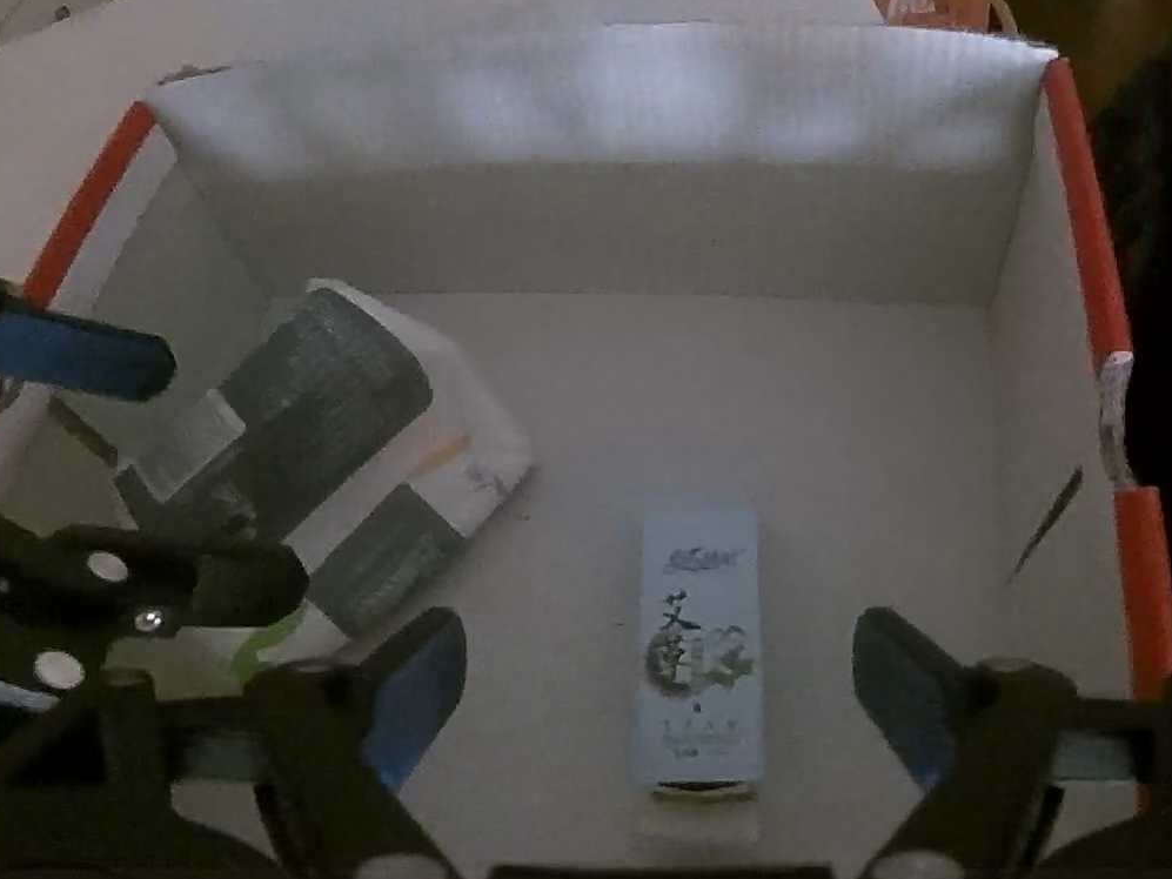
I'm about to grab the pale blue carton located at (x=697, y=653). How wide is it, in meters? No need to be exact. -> 0.03 meters
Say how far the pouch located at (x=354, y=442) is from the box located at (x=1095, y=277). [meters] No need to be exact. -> 0.19 meters
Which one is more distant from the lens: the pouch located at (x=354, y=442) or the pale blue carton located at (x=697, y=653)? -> the pouch
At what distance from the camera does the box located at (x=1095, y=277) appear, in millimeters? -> 160 millimeters
